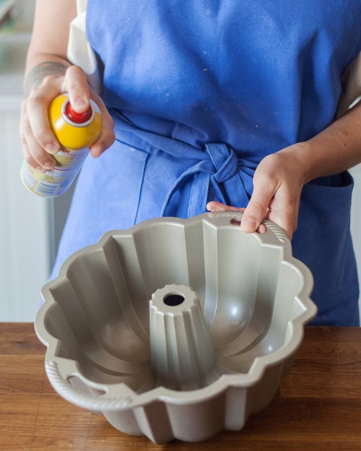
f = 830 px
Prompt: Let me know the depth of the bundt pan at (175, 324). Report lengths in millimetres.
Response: Maybe 781 mm.

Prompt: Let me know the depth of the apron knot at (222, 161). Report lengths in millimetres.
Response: Maybe 987 mm.

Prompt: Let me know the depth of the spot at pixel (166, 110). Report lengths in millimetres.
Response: Maybe 972 mm.

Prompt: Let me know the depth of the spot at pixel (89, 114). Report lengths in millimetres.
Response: Maybe 863 mm.

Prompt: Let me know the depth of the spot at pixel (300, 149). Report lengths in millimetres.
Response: Maybe 948 mm.

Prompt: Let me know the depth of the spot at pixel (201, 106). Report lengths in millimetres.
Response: Maybe 965 mm.

